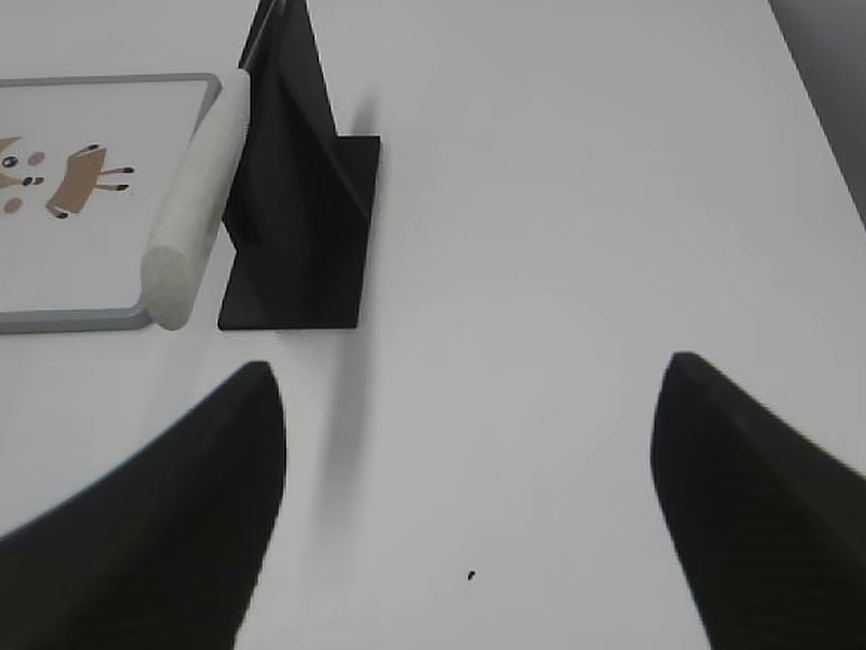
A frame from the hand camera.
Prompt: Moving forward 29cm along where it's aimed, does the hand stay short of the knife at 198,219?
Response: No

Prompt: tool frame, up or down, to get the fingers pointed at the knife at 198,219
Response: Down

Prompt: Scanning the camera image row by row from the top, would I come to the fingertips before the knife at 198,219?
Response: No

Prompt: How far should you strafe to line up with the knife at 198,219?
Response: Left: 9.7cm

